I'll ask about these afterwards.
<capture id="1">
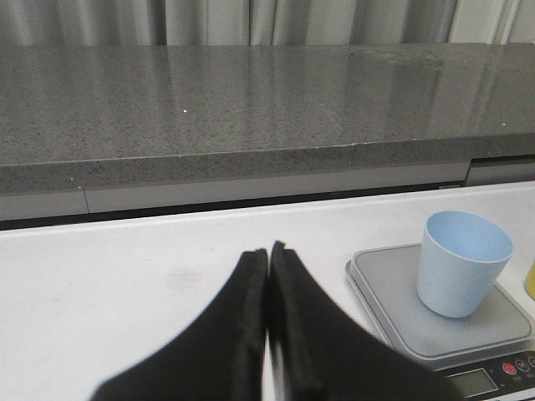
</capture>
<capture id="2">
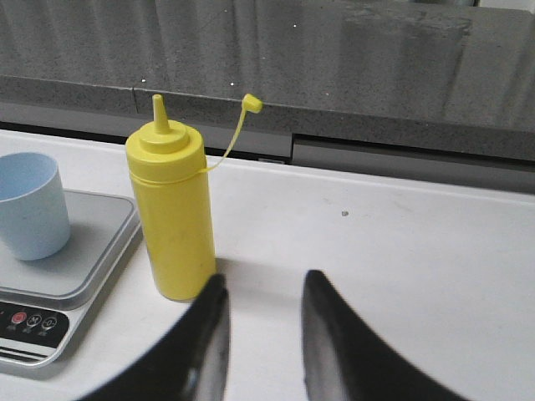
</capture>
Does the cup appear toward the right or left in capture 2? left
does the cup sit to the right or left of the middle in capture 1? right
